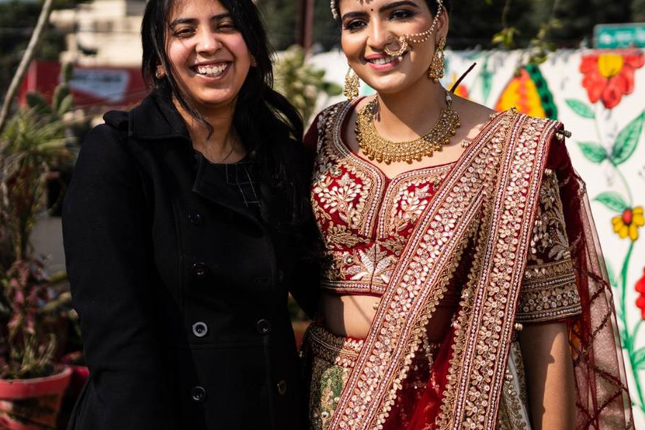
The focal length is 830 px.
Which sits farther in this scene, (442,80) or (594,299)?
(442,80)

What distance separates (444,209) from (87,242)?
0.86 m

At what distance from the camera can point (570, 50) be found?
389cm

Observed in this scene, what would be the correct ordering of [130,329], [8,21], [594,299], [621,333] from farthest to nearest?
[8,21]
[621,333]
[594,299]
[130,329]

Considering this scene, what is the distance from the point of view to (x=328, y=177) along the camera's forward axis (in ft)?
7.47

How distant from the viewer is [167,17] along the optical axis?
206 centimetres

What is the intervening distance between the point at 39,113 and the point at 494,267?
12.3 feet

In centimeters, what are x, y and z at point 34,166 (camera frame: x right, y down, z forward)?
(-148, -25, 429)

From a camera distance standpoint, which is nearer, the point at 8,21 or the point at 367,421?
the point at 367,421

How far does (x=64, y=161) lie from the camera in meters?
4.64

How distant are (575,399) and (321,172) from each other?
91cm

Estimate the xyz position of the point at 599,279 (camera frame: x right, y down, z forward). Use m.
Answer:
(0.75, 0.17, 2.23)

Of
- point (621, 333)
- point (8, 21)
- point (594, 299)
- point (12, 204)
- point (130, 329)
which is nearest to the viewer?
point (130, 329)

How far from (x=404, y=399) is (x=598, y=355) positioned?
58 cm

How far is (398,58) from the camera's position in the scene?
2.13 metres

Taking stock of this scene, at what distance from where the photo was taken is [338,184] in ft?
7.36

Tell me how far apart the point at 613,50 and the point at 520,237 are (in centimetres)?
185

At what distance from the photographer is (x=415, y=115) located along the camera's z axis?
227 cm

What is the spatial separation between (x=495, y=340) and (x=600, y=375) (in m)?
0.43

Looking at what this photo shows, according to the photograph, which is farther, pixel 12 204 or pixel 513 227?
pixel 12 204

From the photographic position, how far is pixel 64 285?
444cm

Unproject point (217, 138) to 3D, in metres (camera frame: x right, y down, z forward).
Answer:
(-0.28, -0.20, 2.19)

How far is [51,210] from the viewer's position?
4.35 metres
